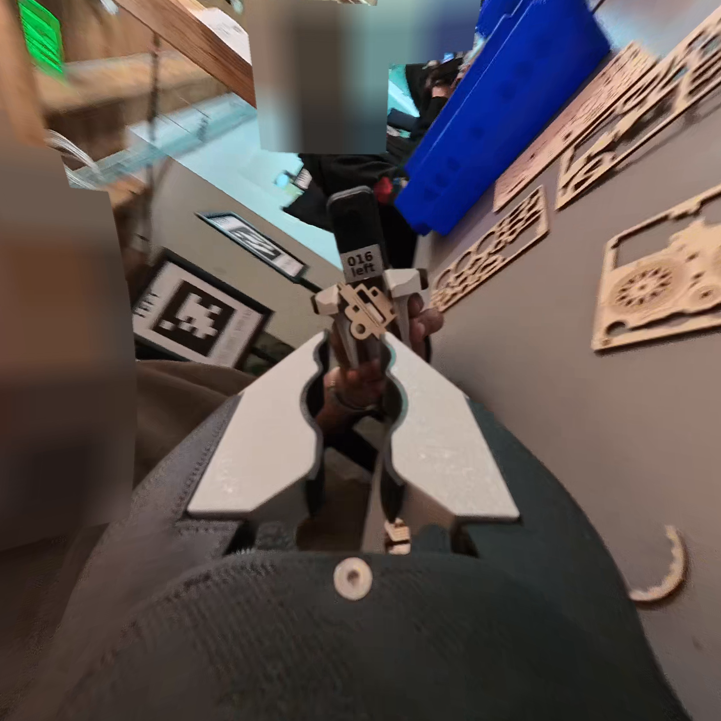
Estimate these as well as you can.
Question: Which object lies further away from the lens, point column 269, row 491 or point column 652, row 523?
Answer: Point column 652, row 523

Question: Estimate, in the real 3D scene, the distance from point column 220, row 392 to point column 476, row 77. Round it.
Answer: Approximately 0.65 m

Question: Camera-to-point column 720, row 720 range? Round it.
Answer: Approximately 0.09 m

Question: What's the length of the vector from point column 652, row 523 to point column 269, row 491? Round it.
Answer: Approximately 0.15 m

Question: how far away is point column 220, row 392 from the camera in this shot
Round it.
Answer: Approximately 0.44 m

